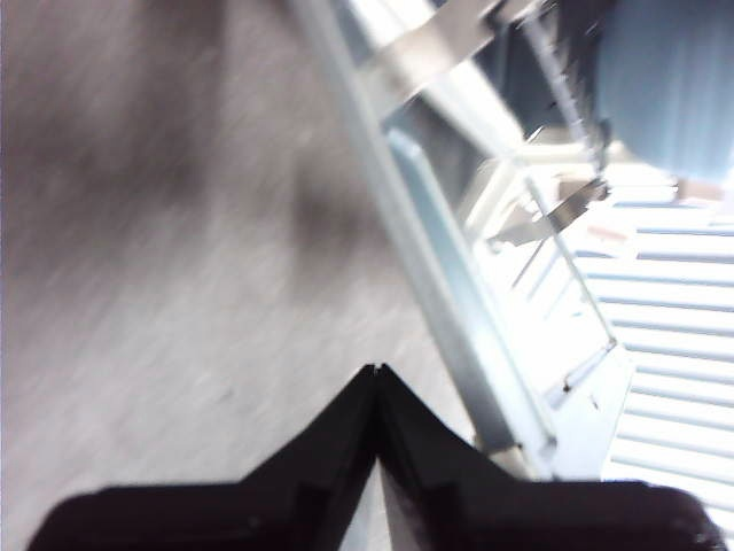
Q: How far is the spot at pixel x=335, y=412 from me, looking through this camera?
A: 102mm
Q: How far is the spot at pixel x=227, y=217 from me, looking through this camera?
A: 190mm
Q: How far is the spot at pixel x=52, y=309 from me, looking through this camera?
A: 138mm
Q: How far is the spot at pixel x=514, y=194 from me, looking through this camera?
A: 356mm
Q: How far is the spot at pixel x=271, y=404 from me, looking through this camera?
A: 222mm
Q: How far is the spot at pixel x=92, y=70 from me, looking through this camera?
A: 141mm
